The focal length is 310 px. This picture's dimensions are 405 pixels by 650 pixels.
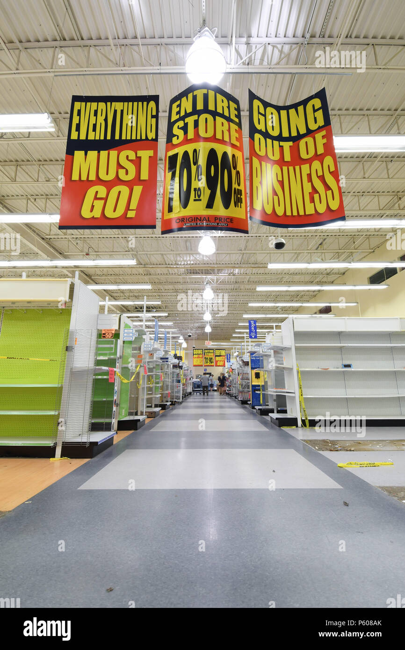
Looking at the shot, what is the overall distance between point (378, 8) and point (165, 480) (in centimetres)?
810

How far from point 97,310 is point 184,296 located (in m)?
13.6

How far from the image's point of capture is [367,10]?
5.24 meters

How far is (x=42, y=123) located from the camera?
4.80m

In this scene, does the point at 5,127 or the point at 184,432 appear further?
the point at 184,432

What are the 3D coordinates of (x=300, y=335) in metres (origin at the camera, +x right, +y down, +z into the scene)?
(2.60, 0.29, 8.14)

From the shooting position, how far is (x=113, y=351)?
233 inches

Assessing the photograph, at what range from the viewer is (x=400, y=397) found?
7.80 m

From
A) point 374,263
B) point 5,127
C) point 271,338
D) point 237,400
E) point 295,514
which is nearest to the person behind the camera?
point 295,514

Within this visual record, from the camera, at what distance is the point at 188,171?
3.17m

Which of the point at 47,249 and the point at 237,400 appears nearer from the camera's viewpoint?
the point at 47,249

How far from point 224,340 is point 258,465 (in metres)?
29.5

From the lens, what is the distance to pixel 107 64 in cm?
607

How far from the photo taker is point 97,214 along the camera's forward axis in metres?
3.22

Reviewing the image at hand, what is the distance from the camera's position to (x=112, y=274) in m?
15.6

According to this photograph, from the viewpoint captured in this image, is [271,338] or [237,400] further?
[237,400]

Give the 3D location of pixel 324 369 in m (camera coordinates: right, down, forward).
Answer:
(2.95, 1.08, 7.38)

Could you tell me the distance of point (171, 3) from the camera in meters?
5.02

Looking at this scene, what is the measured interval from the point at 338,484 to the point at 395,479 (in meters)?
0.73

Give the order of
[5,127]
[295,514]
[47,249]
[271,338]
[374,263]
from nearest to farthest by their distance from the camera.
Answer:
[295,514]
[5,127]
[271,338]
[374,263]
[47,249]

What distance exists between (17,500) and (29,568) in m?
1.39

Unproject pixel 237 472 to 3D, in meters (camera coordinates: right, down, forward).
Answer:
(0.44, 1.87, 3.88)
